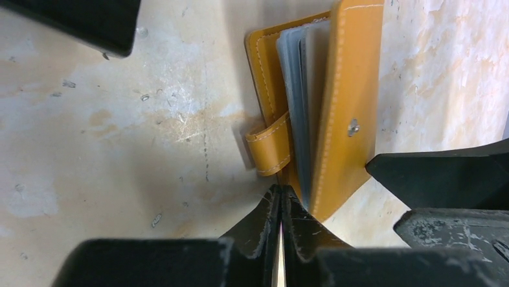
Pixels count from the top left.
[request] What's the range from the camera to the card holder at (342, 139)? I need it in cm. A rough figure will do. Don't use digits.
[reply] twelve centimetres
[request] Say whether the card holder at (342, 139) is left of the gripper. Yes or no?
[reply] no
